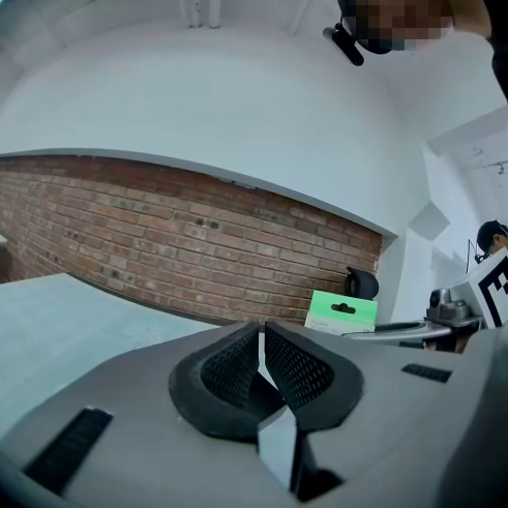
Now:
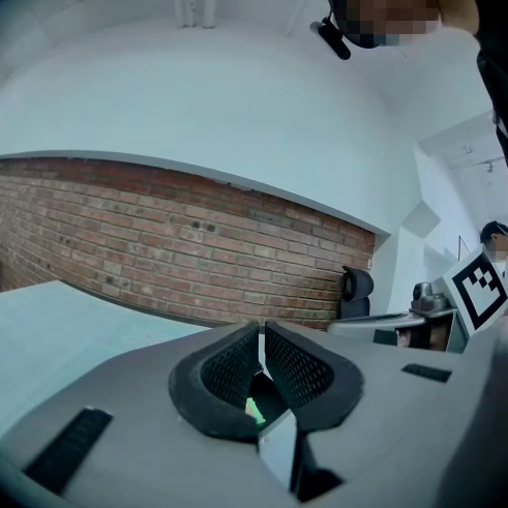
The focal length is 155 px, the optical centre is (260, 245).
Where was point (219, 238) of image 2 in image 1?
[223, 235]
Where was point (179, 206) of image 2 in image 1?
[184, 203]
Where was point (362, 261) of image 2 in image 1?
[368, 262]
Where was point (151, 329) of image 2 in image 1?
[153, 323]
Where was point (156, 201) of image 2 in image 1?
[162, 198]
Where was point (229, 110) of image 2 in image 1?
[233, 108]
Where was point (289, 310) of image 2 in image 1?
[291, 310]
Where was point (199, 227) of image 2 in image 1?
[202, 224]
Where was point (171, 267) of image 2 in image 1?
[174, 263]
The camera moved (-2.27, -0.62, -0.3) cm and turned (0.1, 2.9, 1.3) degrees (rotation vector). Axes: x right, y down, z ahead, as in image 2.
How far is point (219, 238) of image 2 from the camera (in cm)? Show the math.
In image 1: (223, 235)
Lens distortion: small
Corrected for the turn = (223, 235) rotated by (-0.1, -2.9, -1.3) degrees = (214, 236)
Disparity in x = 214 - 219 = -5 px, too small to triangulate
Estimated depth ≈ 71.2 cm
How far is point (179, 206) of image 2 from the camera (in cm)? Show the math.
In image 1: (184, 203)
Lens distortion: too large to triangulate
Estimated depth ≈ 66.6 cm
